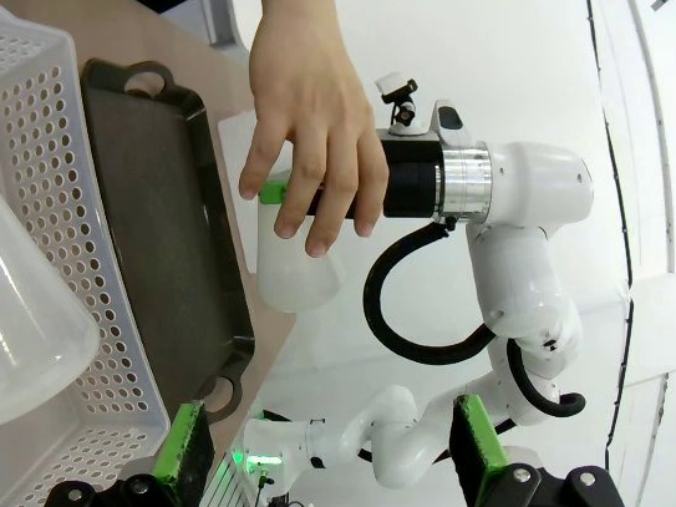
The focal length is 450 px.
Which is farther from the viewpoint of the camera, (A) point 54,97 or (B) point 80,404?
(B) point 80,404

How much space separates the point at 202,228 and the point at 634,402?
2218 mm

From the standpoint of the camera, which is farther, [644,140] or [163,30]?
[644,140]

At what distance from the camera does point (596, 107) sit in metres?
1.532

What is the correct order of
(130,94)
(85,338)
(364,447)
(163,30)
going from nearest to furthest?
(85,338)
(130,94)
(163,30)
(364,447)

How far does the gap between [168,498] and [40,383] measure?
0.131m

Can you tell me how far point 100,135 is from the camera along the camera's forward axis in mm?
377

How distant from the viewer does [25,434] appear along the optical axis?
232 millimetres

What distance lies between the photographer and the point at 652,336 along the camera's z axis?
1.750 meters

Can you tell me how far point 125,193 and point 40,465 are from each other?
26.8cm

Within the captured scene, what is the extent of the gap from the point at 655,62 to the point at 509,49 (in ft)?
2.352

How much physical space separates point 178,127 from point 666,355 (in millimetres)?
2290

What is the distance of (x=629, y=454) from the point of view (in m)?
1.907

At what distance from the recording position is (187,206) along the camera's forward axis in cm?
55.0

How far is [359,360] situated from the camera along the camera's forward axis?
1.873 m

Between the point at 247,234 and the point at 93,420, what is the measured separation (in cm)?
49.7

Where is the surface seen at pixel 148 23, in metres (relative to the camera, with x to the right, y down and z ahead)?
(-0.244, -0.306, 0.504)

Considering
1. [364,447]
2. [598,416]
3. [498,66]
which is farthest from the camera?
[598,416]

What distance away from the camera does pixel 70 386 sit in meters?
0.286

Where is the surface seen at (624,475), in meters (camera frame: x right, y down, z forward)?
(1.620, 1.207, 1.945)

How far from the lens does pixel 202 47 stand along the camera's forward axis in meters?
0.694

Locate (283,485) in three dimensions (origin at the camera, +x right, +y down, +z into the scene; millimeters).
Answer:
(-134, 586, 1035)
